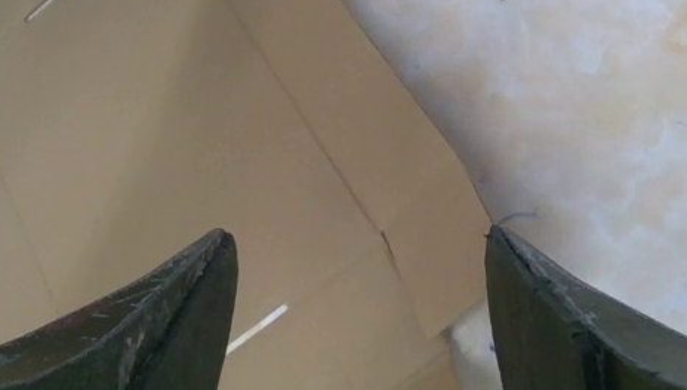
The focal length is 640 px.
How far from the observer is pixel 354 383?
1.005 ft

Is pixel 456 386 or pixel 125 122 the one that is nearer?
pixel 456 386

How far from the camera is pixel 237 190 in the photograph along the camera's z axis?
34.4 cm

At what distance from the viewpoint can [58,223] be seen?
1.259 feet

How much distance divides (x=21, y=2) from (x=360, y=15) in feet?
0.790

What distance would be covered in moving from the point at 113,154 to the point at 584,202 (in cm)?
26.0

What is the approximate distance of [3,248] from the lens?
1.298 feet

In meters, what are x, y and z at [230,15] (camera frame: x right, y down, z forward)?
(-0.064, -0.102, 0.363)

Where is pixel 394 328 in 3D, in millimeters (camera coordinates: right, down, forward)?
(24, 62, 303)

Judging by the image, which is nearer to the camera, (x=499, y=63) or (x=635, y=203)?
(x=635, y=203)

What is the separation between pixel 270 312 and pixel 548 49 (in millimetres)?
187

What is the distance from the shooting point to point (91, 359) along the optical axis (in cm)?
7.9

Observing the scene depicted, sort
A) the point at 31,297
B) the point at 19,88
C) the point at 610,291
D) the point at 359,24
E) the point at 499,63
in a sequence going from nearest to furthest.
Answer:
the point at 610,291
the point at 499,63
the point at 359,24
the point at 31,297
the point at 19,88

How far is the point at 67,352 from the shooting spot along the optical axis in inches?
3.22

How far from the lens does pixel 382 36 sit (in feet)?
1.074

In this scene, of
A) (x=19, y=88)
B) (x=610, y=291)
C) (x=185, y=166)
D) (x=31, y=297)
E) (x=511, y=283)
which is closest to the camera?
(x=511, y=283)

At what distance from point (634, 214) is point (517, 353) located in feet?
0.593

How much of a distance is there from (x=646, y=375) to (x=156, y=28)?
1.191ft

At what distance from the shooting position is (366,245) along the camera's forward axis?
31.4cm

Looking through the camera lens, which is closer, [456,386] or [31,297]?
[456,386]

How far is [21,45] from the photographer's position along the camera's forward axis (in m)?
0.417

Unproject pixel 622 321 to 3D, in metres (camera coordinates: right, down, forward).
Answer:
(0.041, 0.018, 0.092)

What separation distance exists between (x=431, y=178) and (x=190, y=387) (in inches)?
8.25
